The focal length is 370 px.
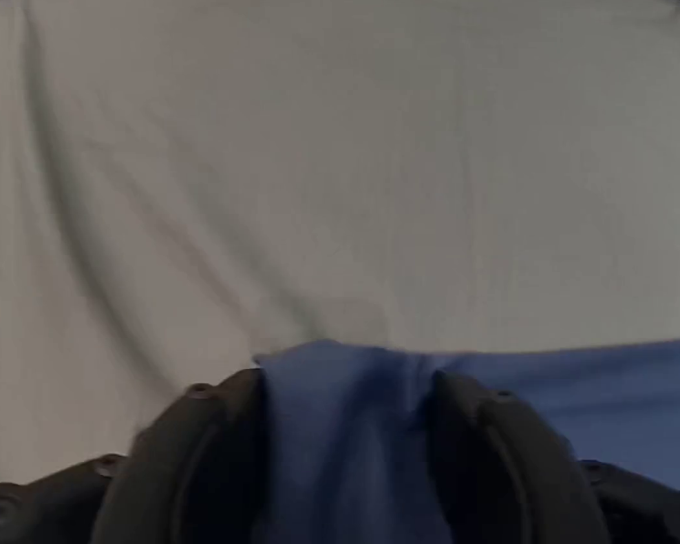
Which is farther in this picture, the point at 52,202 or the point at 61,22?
the point at 61,22

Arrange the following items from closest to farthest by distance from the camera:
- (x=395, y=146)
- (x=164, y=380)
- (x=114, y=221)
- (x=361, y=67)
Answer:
(x=164, y=380)
(x=114, y=221)
(x=395, y=146)
(x=361, y=67)

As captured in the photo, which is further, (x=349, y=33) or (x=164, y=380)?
(x=349, y=33)

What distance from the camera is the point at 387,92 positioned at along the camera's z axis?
176 millimetres

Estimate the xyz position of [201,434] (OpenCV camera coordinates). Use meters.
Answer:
(-0.032, 0.039, 0.078)

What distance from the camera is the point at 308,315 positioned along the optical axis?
0.119 meters

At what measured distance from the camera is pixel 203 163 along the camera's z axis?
14.9 cm

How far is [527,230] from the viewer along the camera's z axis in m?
0.136

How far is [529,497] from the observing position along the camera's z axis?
0.189ft

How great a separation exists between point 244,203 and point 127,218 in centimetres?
5.1

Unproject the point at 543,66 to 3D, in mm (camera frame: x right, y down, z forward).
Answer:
(143, -139, 202)

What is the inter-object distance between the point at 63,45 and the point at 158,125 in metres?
0.197

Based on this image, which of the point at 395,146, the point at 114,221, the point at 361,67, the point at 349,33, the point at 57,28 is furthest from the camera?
the point at 57,28

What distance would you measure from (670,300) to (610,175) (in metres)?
0.073

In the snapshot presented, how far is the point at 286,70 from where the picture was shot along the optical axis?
0.184m

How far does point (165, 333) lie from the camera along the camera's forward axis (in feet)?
0.374

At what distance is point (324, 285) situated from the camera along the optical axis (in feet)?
0.406

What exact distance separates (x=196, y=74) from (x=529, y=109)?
195 millimetres

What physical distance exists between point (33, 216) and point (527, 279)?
216 millimetres

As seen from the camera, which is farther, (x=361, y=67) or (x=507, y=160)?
(x=361, y=67)

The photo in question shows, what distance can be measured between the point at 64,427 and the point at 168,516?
0.075m

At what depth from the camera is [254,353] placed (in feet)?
0.369

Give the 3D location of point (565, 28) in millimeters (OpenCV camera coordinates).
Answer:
(212, -220, 247)
